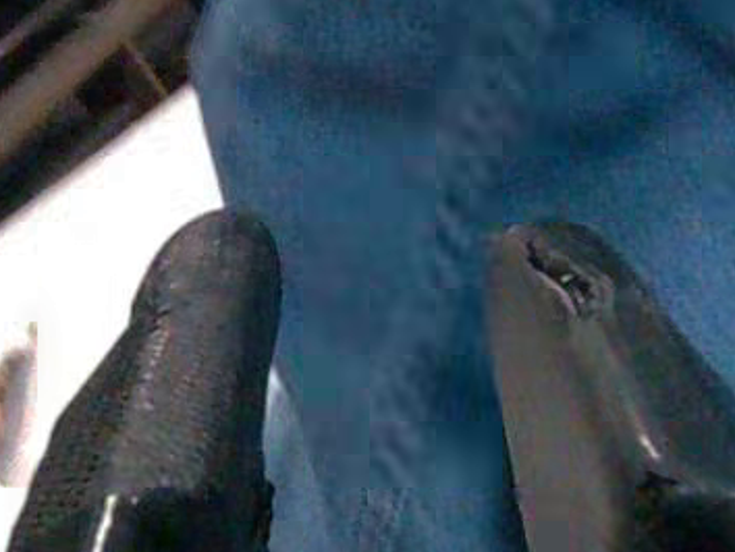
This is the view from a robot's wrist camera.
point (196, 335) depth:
7 cm
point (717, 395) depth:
7 cm
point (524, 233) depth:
9 cm
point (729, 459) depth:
6 cm
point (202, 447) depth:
6 cm
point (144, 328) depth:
7 cm
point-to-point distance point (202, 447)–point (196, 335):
1 cm
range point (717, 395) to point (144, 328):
5 cm
